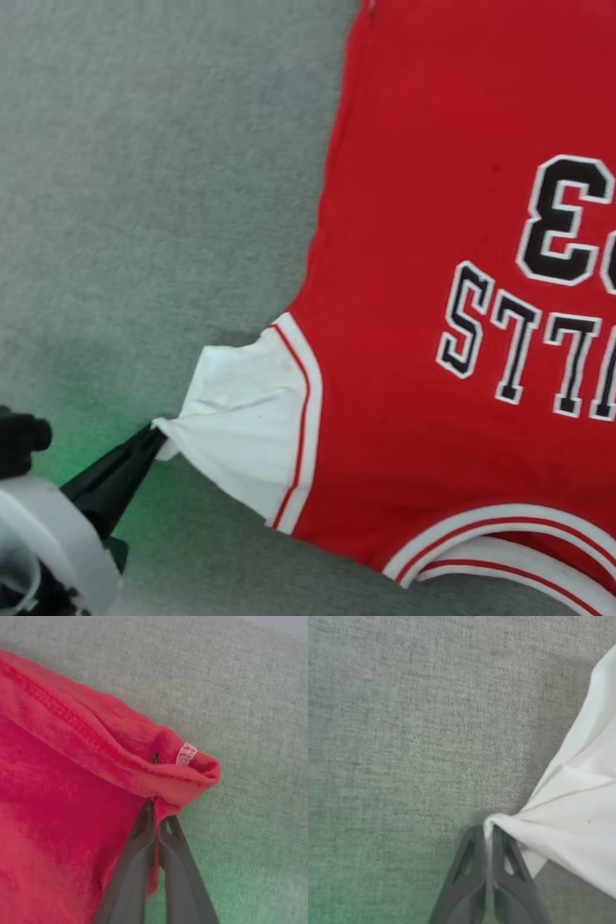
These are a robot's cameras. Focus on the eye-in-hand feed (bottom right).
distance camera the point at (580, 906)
Relative to the camera, the point at (580, 906) sits at a depth of 11.1 centimeters.
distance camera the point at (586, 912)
Relative to the camera, the point at (586, 912) sits at a depth of 11.1 centimeters.
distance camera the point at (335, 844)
Relative to the camera, the point at (335, 844) sits at a depth of 10.1 centimeters.
